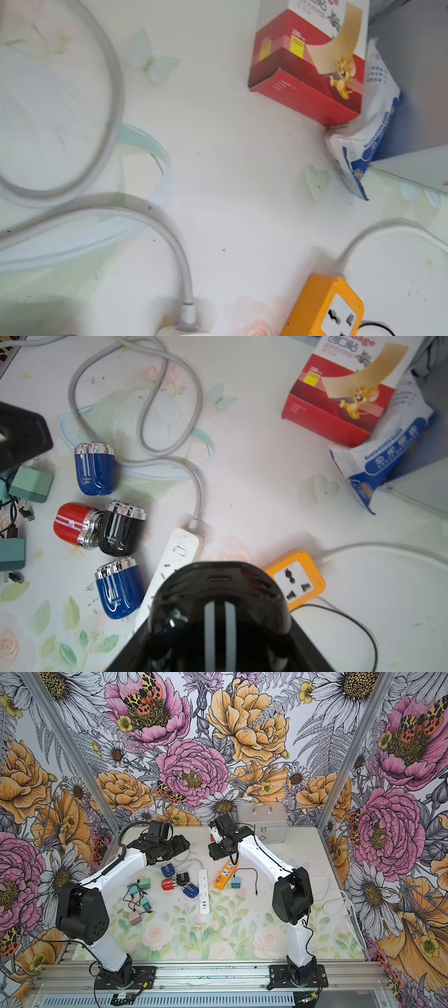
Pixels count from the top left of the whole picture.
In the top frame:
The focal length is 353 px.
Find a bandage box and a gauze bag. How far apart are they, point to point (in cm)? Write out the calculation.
Bandage box: at (309, 33), depth ≈ 31.9 cm
Gauze bag: at (364, 132), depth ≈ 33.3 cm
Offset in the image plane ≈ 9.8 cm
Depth offset = 33.3 − 31.9 = 1.4 cm
Distance = √(offset in the image plane² + depth offset²) = √(9.8² + 1.4²) = 9.9 cm
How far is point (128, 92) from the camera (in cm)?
27.2
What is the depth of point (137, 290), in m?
0.26
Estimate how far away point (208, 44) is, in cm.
31.6
